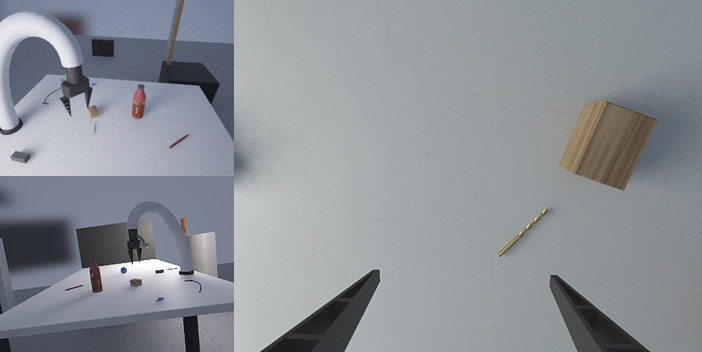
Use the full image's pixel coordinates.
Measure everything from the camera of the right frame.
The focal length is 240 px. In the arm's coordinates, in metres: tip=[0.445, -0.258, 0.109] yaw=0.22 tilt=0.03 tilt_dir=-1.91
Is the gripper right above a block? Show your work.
Block: pixel (607, 143)
Where the gripper would land: (468, 199)
Error right in the image ≈ 0.098 m
Error up in the image ≈ 0.056 m
Image right, in the arm's axes = (cos(yaw), sin(yaw)) = (cos(0.22), sin(0.22)) = (0.976, 0.218)
Image up, in the arm's axes = (-sin(yaw), cos(yaw)) = (-0.218, 0.976)
Move = error right · image right + error up · image up = 0.098 · (0.976, 0.218) + 0.056 · (-0.218, 0.976) = (0.083, 0.076) m
Goal = tip + move = (0.445, -0.258) + (0.083, 0.076) = (0.528, -0.182) m
Distance to move = √(0.083² + 0.076²) = 0.113 m
Lined up (within 0.02 m)? 0.113 ≥ 0.02, so no
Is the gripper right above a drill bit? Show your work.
Drill bit: pixel (521, 234)
Where the gripper would land: (468, 199)
Error right in the image ≈ 0.049 m
Error up in the image ≈ -0.030 m
Image right, in the arm's axes = (cos(yaw), sin(yaw)) = (cos(0.22), sin(0.22)) = (0.976, 0.218)
Image up, in the arm's axes = (-sin(yaw), cos(yaw)) = (-0.218, 0.976)
Move = error right · image right + error up · image up = 0.049 · (0.976, 0.218) + (-0.030) · (-0.218, 0.976) = (0.054, -0.019) m
Goal = tip + move = (0.445, -0.258) + (0.054, -0.019) = (0.499, -0.277) m
Distance to move = √(0.054² + (-0.019)²) = 0.057 m
Lined up (within 0.02 m)? 0.057 ≥ 0.02, so no
